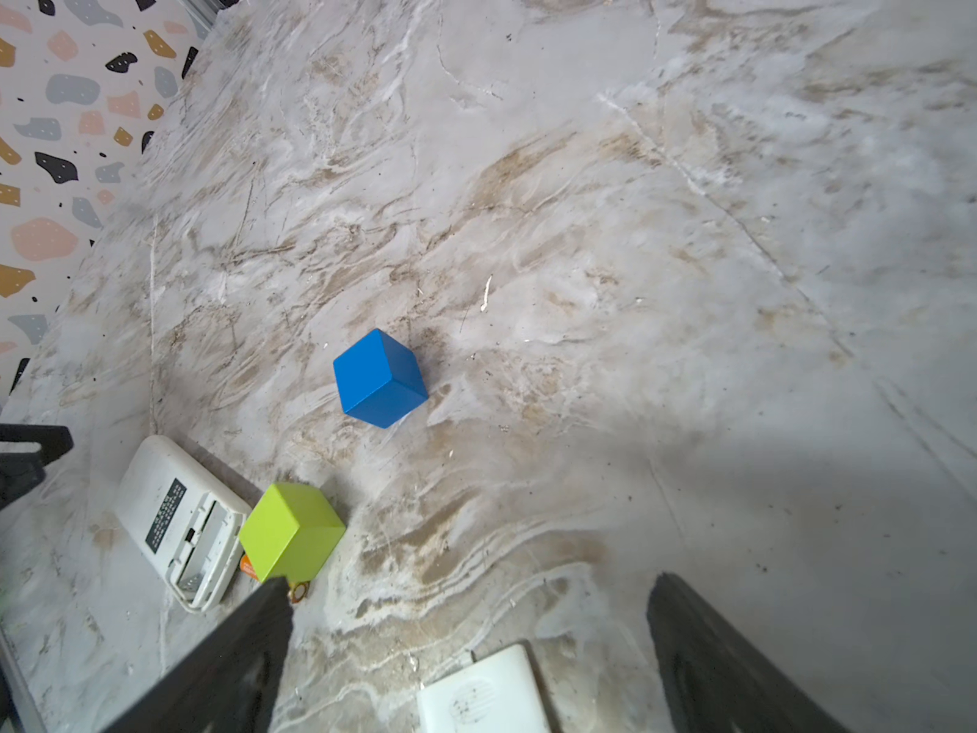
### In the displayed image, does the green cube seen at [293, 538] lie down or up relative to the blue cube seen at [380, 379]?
Down.

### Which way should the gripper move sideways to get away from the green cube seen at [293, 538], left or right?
Right.

